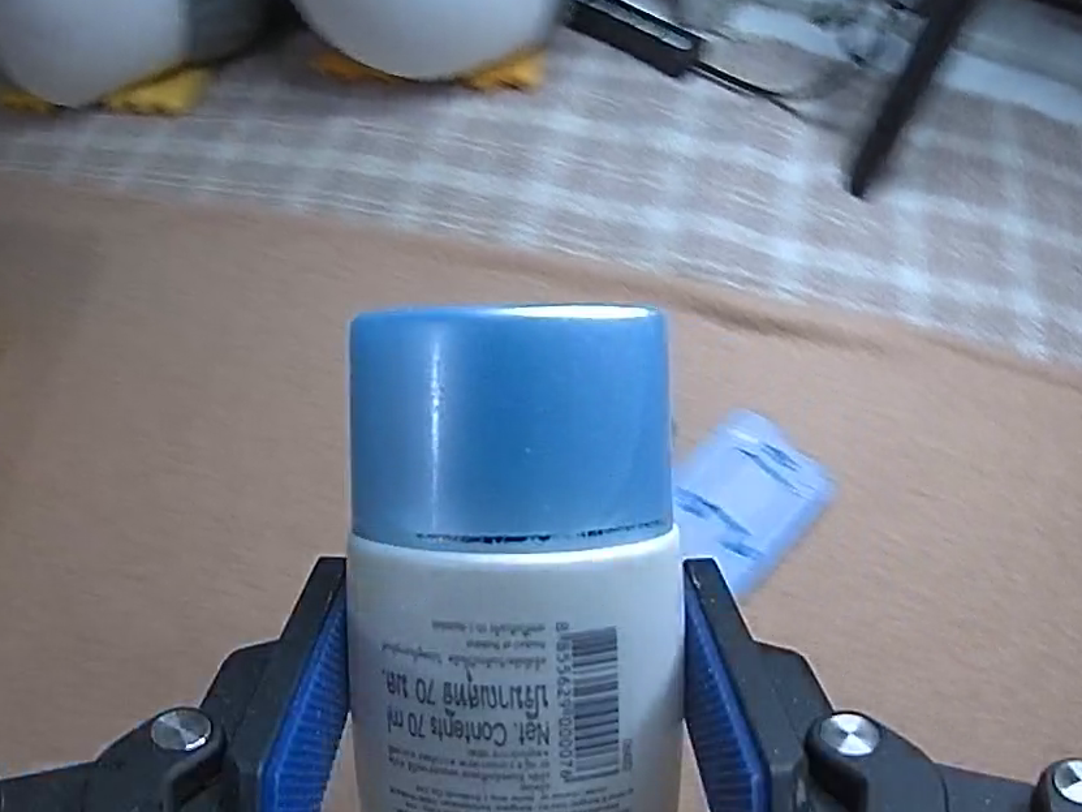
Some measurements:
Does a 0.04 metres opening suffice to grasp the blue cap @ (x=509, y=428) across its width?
yes
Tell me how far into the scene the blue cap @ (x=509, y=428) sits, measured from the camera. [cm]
I'd say 9.2 centimetres.
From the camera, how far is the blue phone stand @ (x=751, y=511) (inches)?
9.0 inches, roughly.
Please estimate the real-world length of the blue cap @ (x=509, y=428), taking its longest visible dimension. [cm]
It's 4.0 centimetres long.
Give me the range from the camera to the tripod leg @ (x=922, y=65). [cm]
24.8 centimetres.
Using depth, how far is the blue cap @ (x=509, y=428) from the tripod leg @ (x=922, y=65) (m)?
About 0.245 metres.
